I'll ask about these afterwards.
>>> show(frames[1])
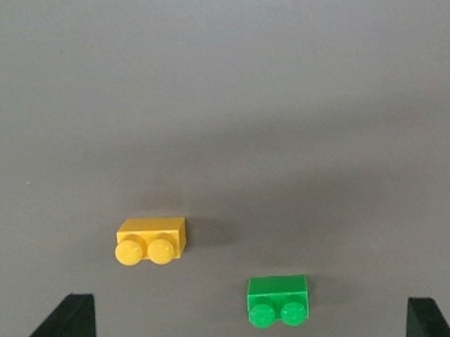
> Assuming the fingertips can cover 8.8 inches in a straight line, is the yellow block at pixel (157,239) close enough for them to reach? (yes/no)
No.
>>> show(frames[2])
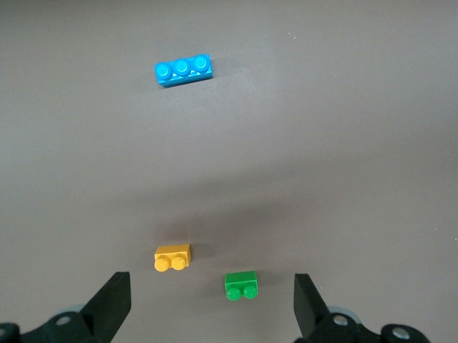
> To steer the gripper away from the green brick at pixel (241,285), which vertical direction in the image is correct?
Up.
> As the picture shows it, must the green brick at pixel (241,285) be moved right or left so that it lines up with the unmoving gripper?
Left.
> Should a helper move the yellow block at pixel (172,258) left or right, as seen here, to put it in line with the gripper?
Right.
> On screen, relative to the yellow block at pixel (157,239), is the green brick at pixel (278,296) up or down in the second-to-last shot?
Down.
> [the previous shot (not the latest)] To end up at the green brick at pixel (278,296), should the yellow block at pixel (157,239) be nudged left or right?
Right.
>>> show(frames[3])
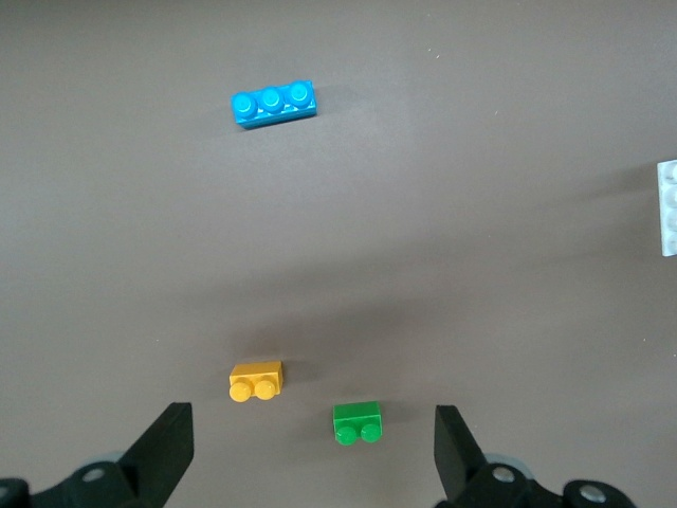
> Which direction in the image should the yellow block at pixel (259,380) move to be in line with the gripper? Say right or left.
Right.
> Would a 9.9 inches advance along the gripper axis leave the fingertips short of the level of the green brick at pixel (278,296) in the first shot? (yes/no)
Yes.
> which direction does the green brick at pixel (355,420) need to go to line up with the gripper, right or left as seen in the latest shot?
Left.
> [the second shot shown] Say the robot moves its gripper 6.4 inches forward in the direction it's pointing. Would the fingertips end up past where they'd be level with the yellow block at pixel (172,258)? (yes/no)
No.
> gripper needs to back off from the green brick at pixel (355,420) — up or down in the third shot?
Up.
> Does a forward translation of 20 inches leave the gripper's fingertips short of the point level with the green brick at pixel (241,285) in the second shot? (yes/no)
No.
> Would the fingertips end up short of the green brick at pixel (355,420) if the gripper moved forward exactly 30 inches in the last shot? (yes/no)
No.
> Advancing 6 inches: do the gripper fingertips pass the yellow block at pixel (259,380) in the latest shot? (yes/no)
No.
